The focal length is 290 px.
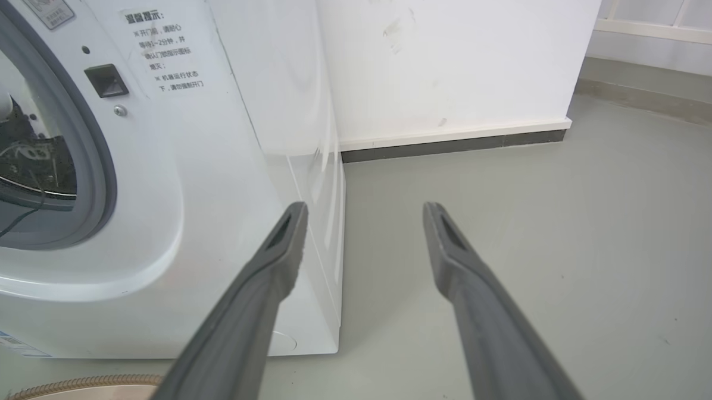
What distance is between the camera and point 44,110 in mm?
218

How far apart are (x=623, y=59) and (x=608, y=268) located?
3.586ft

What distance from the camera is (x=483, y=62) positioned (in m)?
0.754

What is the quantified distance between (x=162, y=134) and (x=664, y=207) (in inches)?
39.00

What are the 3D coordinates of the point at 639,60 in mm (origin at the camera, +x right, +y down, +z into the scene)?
(1162, -571, 1113)

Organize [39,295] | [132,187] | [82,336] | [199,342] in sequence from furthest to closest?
[82,336] > [39,295] > [132,187] > [199,342]

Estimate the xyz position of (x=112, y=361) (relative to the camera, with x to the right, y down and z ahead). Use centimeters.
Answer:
(-45.0, 30.0, 52.8)

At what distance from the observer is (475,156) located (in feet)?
2.954

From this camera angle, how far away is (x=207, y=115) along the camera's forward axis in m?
0.204

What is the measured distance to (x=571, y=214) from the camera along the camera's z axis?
682 mm

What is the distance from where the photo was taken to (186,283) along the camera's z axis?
34.2 cm

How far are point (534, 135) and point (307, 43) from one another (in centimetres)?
76.3

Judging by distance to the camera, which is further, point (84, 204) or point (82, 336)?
point (82, 336)

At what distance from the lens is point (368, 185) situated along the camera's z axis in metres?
0.859

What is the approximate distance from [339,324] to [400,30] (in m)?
0.684

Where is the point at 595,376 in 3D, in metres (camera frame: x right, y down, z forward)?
(0.369, 0.274, 0.432)

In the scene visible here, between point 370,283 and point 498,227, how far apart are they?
13.02 inches

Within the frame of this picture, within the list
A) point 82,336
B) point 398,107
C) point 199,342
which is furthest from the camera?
point 398,107

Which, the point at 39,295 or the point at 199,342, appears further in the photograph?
the point at 39,295

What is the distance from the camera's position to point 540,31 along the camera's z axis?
0.704 metres

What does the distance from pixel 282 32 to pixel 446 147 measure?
701mm

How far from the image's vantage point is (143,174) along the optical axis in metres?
0.262

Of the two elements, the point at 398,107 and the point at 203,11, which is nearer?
the point at 203,11
